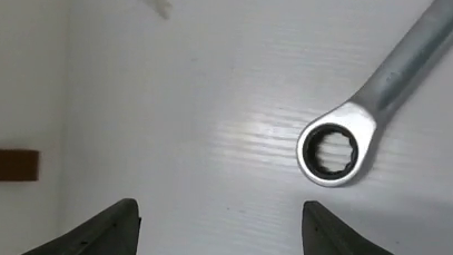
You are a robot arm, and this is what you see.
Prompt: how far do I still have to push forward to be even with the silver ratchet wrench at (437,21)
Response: 102 mm along the approach axis.

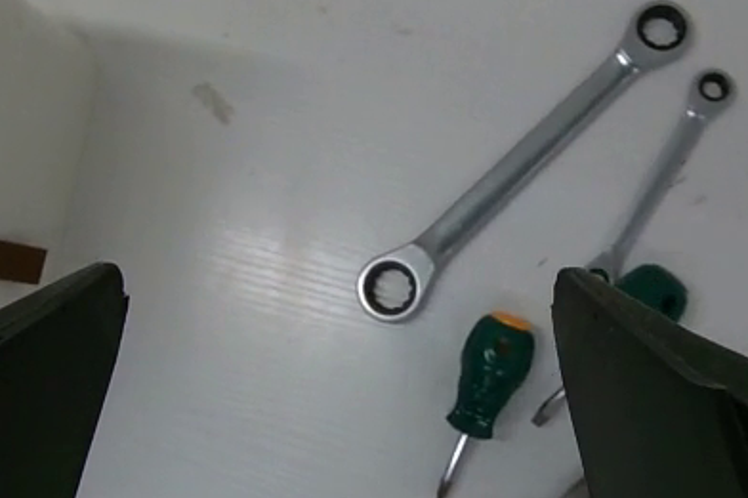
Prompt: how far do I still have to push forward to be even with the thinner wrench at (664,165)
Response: 180 mm along the approach axis.

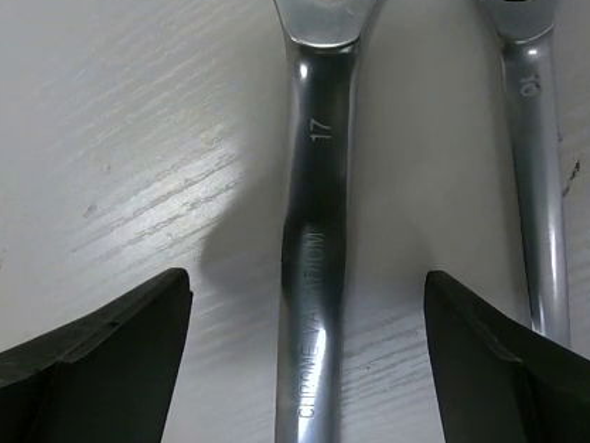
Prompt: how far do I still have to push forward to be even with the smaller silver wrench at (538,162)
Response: 13 mm along the approach axis.

